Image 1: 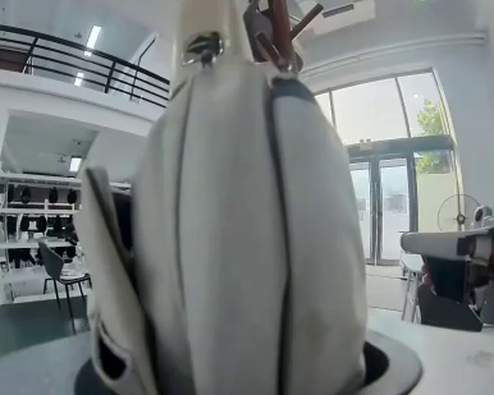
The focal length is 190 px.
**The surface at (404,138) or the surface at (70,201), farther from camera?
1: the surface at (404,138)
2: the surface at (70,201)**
1

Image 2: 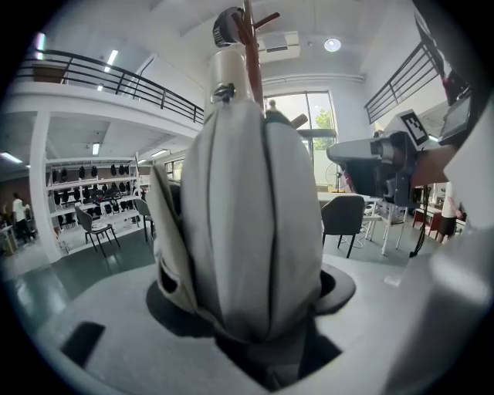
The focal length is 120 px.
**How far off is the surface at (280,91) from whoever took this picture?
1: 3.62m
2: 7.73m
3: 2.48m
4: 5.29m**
1

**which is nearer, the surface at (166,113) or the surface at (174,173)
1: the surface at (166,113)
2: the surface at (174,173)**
1

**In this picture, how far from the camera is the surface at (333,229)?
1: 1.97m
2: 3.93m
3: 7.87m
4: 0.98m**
4

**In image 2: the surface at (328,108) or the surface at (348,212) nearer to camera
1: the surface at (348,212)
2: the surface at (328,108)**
1

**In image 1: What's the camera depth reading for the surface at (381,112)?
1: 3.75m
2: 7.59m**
1

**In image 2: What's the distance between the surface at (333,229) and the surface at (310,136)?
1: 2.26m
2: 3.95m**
2

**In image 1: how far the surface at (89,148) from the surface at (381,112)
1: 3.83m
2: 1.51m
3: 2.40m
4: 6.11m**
4

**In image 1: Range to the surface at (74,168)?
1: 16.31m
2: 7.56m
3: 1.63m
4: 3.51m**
4

